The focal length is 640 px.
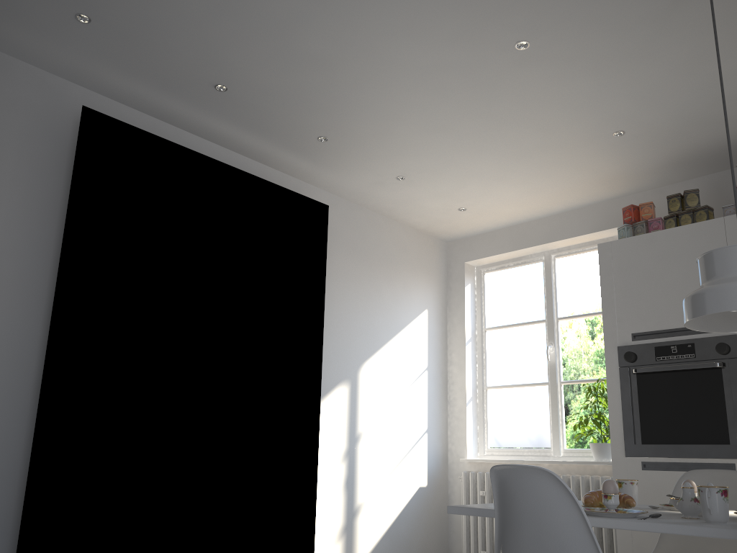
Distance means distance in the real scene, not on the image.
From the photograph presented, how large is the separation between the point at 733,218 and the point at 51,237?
3.40 meters

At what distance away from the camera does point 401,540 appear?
437 cm

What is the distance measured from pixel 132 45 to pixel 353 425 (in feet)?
8.41

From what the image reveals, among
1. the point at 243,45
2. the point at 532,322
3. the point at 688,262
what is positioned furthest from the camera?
the point at 532,322

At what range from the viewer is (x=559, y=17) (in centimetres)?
260

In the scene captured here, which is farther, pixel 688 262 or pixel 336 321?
pixel 336 321

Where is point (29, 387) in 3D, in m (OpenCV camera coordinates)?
(-1.49, 0.37, 2.79)

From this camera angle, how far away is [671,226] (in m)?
3.62

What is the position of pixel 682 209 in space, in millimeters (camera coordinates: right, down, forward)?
(1770, -520, 3593)

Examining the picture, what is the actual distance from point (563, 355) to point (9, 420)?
34.2 ft

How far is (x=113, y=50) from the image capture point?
2.89 m

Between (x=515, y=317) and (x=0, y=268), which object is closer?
(x=0, y=268)

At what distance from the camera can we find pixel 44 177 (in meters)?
2.98

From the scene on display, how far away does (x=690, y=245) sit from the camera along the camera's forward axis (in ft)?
11.3

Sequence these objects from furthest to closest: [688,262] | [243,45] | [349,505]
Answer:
1. [349,505]
2. [688,262]
3. [243,45]

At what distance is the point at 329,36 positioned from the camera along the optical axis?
2.75 meters

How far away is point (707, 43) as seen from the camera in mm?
2737

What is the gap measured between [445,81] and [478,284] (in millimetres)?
2375

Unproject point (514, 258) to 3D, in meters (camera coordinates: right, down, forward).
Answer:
(1.14, -0.33, 5.00)

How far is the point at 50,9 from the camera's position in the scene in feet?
8.62

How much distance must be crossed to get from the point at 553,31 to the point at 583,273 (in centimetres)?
1002

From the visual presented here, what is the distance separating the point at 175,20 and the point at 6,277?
133cm

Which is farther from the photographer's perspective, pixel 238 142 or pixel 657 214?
pixel 657 214
